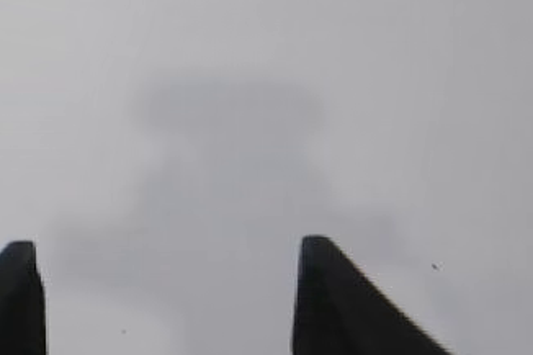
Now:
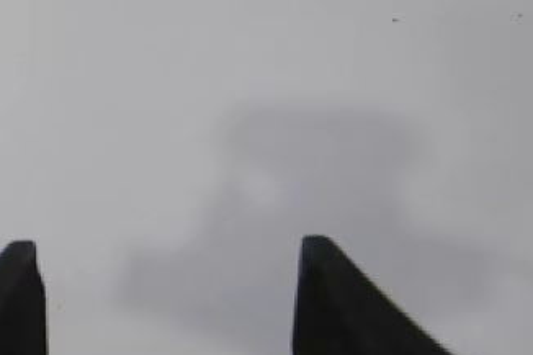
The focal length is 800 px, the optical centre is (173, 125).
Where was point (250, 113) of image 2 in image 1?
[255, 318]
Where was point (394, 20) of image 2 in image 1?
[435, 262]
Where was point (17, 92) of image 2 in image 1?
[17, 193]
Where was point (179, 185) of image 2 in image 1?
out of view
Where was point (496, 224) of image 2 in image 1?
out of view
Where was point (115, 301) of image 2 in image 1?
out of view
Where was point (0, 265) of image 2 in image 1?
on the gripper
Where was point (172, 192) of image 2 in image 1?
out of view
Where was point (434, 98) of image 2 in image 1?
out of view
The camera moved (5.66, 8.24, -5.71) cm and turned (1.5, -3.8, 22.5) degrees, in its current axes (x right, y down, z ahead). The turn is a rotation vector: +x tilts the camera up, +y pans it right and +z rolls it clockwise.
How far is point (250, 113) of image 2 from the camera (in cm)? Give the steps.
Same point in image 1: (255, 318)
Lens distortion: small
Without the rotation = (255, 318) rotated by (-1.5, 3.8, -22.5) degrees = (382, 285)
Shift in y = 285 - 113 = 172 px
Pixels from centre = 285 - 125 = 160 px
Depth = (focal length * move down - pixels from centre * move ahead) / shift = (800 * 8.24 - 160 * (-5.71)) / 172 = (6592 - (-913.6)) / 172 = 7505.6 / 172 = 43.6 cm
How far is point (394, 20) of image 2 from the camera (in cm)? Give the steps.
Same point in image 1: (435, 262)
Lens distortion: small
Without the rotation = (435, 262) rotated by (-1.5, 3.8, -22.5) degrees = (533, 162)
Shift in y = 162 - 20 = 142 px
Pixels from centre = 162 - 125 = 37 px
Depth = (focal length * move down - pixels from centre * move ahead) / shift = (800 * 8.24 - 37 * (-5.71)) / 142 = (6592 - (-211.27)) / 142 = 6803.27 / 142 = 47.9 cm
